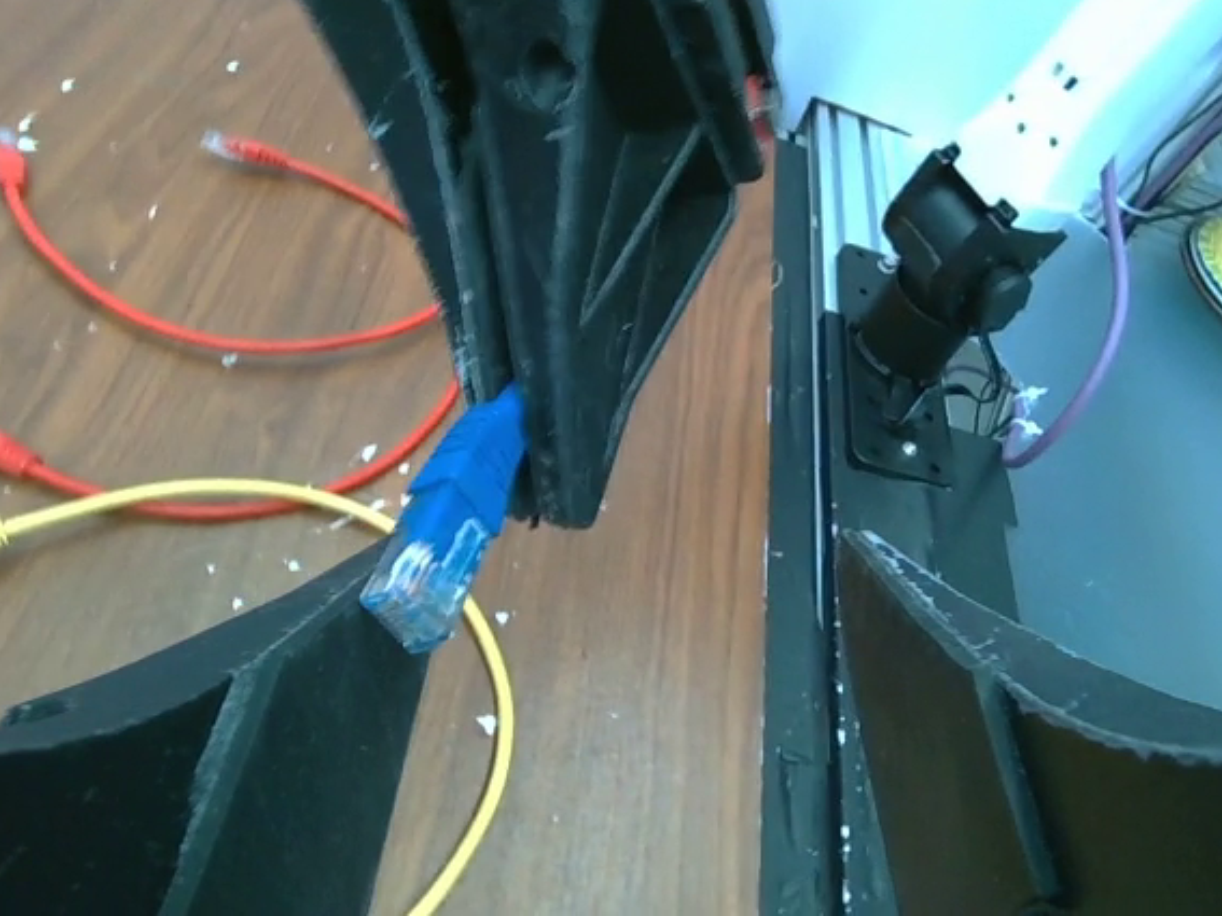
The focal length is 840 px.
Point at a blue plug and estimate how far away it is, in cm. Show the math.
Position in the image: (419, 587)
Edges: (409, 495), (497, 535)
Apparent size = √((497 − 409)² + (535 − 495)²) = 97 px
True size ≈ 1.4 cm
Depth = focal length × true size / apparent size = 840 × 1.4 / 97 = 12.1 cm
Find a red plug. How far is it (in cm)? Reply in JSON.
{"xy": [7, 453], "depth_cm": 33.8}
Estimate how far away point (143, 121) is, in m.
0.483
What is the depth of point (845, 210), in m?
0.660
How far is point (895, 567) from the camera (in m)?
0.120
